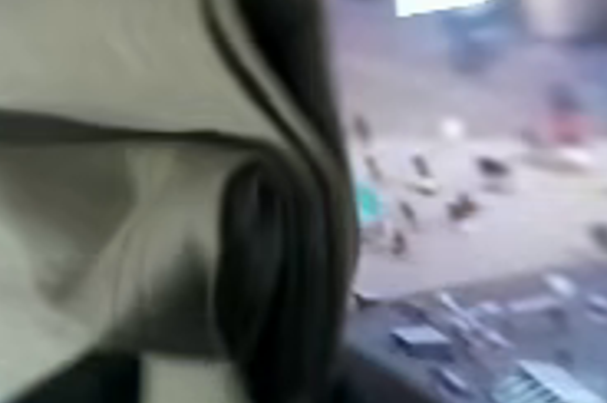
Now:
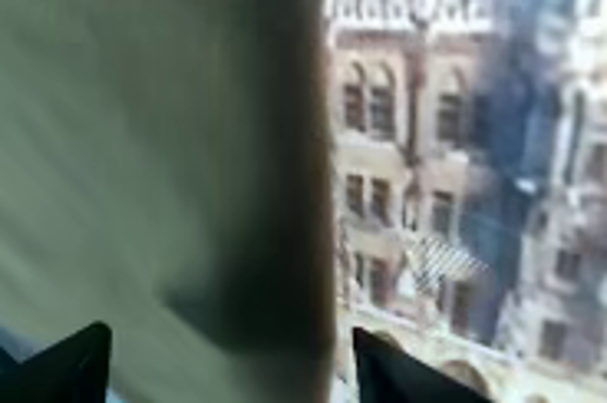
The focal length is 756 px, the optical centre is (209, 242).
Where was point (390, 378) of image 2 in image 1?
on the gripper
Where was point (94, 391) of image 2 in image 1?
on the gripper
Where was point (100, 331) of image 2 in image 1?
on the gripper
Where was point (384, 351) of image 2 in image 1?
on the gripper
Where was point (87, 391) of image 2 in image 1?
on the gripper
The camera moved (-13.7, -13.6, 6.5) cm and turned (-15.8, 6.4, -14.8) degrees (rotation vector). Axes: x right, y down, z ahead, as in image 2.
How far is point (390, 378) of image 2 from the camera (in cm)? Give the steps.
Same point in image 1: it moves with the camera, so can't triangulate
Depth by eye ≈ 13.7 cm
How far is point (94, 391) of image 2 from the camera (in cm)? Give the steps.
Same point in image 1: it moves with the camera, so can't triangulate
Depth by eye ≈ 15.4 cm
